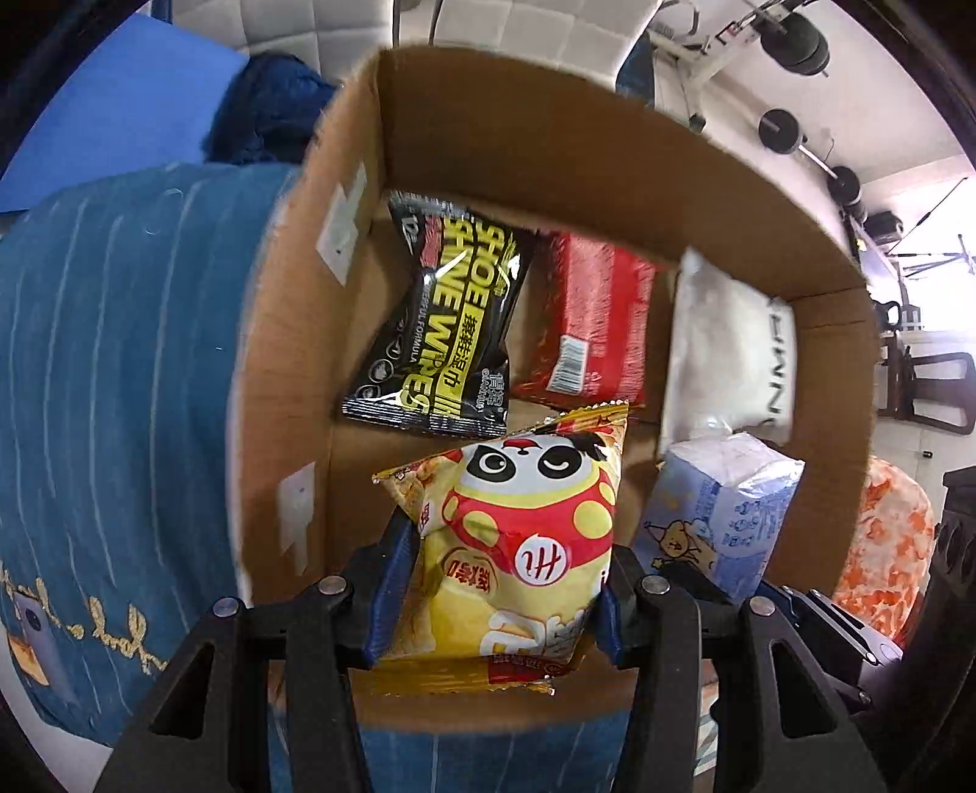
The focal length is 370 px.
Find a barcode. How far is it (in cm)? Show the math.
Pixel: (571, 367)
Edge pixels: (563, 393), (578, 339)
Size in the image = sqrt((578 - 563)**2 + (393 - 339)**2) = 56 px
True size ~ 2.7 cm
Distance from the camera = focal length * true size / size in the image = 370 * 2.7 / 56 = 17.8 cm
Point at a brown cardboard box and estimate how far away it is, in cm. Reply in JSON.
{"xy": [543, 147], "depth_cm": 14.1}
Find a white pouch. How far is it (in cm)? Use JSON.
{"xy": [733, 337], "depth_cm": 16.8}
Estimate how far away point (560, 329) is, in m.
0.17
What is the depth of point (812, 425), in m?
0.19
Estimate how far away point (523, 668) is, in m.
0.08
